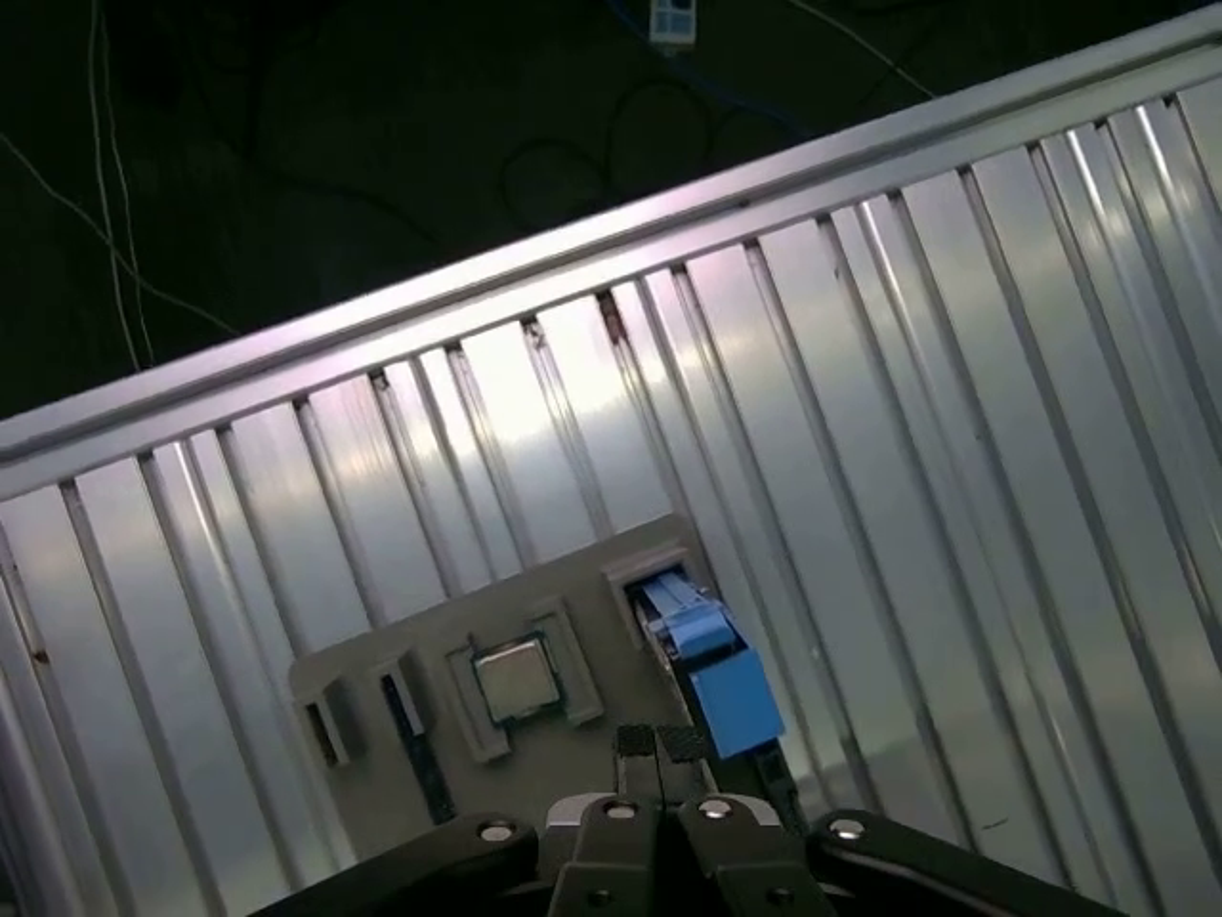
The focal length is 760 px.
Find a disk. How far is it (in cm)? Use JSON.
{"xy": [705, 660], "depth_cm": 22.2}
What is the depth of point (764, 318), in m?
0.386
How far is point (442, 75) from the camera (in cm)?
121.3
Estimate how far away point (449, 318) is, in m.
0.378
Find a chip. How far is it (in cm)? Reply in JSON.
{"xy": [512, 677], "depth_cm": 35.3}
